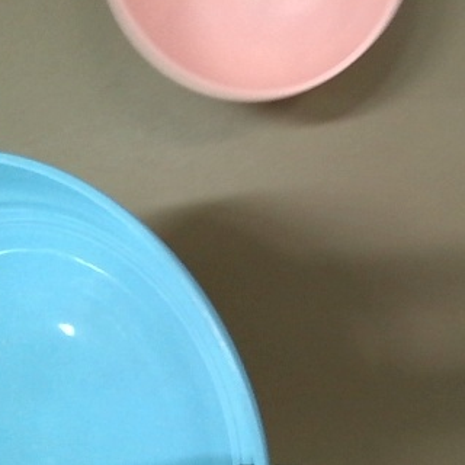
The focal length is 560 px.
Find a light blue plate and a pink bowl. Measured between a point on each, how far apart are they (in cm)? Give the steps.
Light blue plate: at (47, 400), depth ~ 19.0 cm
Pink bowl: at (240, 22), depth ~ 28.2 cm
Difference in the image plane ~ 18.2 cm
Depth difference = 28.2 - 19.0 = 9.2 cm
Straight-line distance = sqrt(difference in the image plane**2 + depth difference**2) = sqrt(18.2**2 + 9.2**2) = 20.4 cm
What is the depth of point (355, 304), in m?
0.32
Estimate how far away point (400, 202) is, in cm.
30.4
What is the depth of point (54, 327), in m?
0.18
